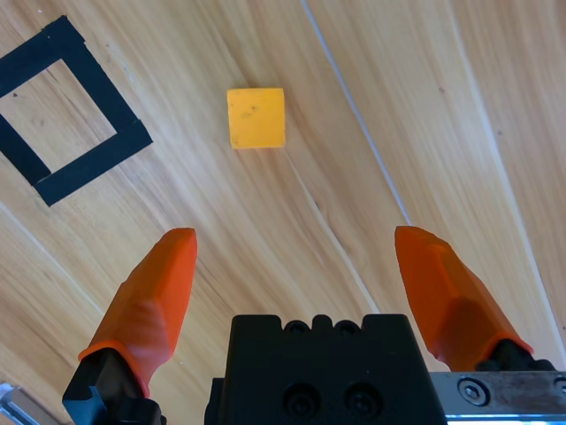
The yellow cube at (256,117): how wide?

Maybe 3.9 cm.

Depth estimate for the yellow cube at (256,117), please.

I'd estimate 24.0 cm.

